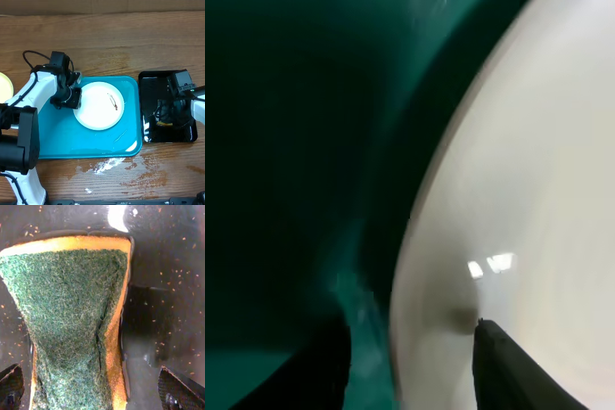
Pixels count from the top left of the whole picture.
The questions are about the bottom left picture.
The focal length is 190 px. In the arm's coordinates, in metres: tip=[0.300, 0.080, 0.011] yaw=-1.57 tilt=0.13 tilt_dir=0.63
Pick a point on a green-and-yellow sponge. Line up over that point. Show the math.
Green-and-yellow sponge: pixel (69, 307)
Going straight down, the gripper lands at: (89, 374)
Error right in the picture ≈ -0.007 m
Error up in the picture ≈ 0.040 m
Picture right, in the arm's axes = (cos(yaw), sin(yaw)) = (cos(-1.57), sin(-1.57)) = (0.001, -1.000)
Picture up, in the arm's axes = (-sin(yaw), cos(yaw)) = (1.000, 0.001)
Move = error right · picture right + error up · picture up = -0.007 · (0.001, -1.000) + 0.040 · (1.000, 0.001) = (0.040, 0.007) m
New position = tip + move = (0.300, 0.080) + (0.040, 0.007) = (0.340, 0.087) m
Length of the move = √(0.040² + 0.007²) = 0.041 m
Lined up to begin with (within 0.02 m)? 0.041 ≥ 0.02, so no
